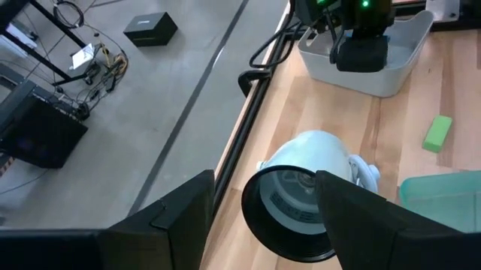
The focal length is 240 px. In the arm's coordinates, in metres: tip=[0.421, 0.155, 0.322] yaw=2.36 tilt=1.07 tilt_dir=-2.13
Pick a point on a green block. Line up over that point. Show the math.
Green block: pixel (438, 131)
Spot straight below the gripper: (319, 261)
Error right in the picture ≈ 0.194 m
Error up in the picture ≈ 0.179 m
Picture right, in the arm's axes = (cos(yaw), sin(yaw)) = (cos(2.36), sin(2.36)) = (-0.710, 0.704)
Picture up, in the arm's axes = (-sin(yaw), cos(yaw)) = (-0.704, -0.710)
Move = error right · picture right + error up · picture up = 0.194 · (-0.710, 0.704) + 0.179 · (-0.704, -0.710) = (-0.264, 0.009) m
Target = tip + move = (0.421, 0.155) + (-0.264, 0.009) = (0.157, 0.164) m
Length of the move = √((-0.264)² + 0.009²) = 0.264 m
Lined up before the move (within 0.02 m)? 0.264 ≥ 0.02, so no
